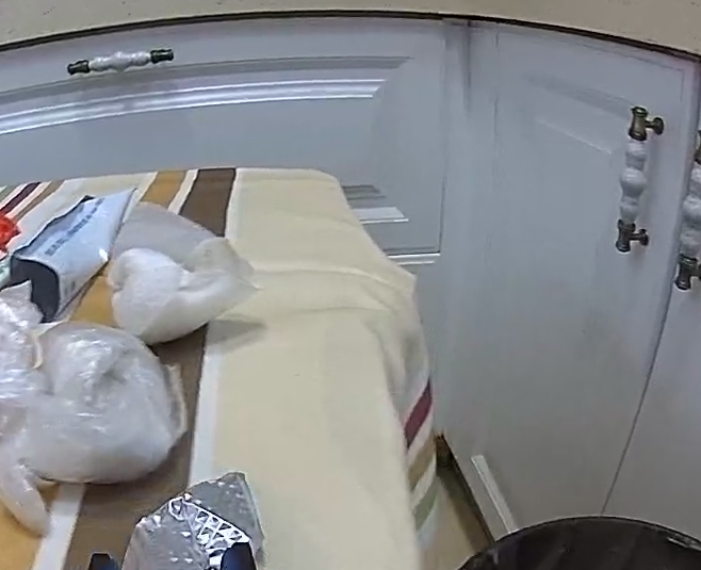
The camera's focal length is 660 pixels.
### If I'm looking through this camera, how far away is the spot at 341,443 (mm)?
188

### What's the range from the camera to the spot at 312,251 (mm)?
328

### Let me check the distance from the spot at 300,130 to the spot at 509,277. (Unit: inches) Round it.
12

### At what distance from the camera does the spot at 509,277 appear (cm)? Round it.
77

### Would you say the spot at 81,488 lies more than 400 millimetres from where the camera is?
no

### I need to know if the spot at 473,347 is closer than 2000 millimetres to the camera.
yes

